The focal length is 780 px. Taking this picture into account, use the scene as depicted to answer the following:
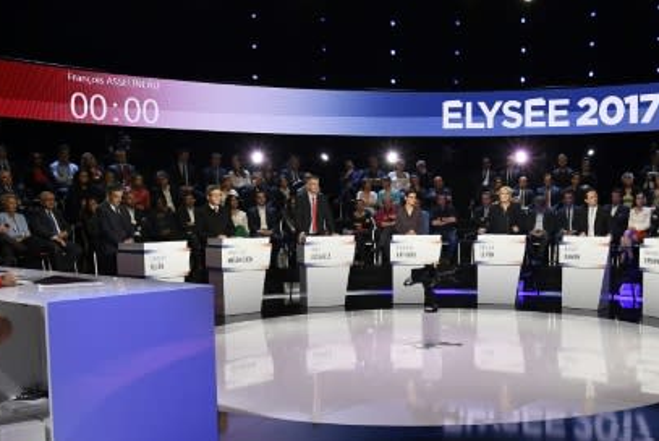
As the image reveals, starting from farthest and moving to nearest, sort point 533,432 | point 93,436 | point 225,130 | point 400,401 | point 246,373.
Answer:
point 225,130, point 246,373, point 400,401, point 533,432, point 93,436

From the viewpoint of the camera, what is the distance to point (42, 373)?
3952mm

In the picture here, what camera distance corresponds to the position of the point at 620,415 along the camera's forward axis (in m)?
3.95

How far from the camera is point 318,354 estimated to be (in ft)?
19.8

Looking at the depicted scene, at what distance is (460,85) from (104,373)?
12293 millimetres

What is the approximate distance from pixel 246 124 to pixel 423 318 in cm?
564

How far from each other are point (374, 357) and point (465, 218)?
8.53m

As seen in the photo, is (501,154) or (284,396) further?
(501,154)

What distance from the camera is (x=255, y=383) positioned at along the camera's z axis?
5033mm

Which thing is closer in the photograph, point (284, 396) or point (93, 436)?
point (93, 436)

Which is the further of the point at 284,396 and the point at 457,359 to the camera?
the point at 457,359

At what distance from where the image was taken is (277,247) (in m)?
10.7

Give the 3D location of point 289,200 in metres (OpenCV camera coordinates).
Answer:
(-0.56, -0.28, 11.29)

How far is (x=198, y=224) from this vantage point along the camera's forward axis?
1008 centimetres

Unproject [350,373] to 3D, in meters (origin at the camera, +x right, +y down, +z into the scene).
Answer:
(0.15, 1.05, 5.27)

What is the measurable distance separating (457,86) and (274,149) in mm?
3517

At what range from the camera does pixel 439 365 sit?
5486 millimetres

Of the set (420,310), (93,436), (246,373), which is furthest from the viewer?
(420,310)

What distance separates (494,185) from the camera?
12.6 metres

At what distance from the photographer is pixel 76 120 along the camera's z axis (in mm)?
11349

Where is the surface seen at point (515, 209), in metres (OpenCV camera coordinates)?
(2.45, -0.14, 10.08)

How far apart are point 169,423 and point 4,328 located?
0.89 m

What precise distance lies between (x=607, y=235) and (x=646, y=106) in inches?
148
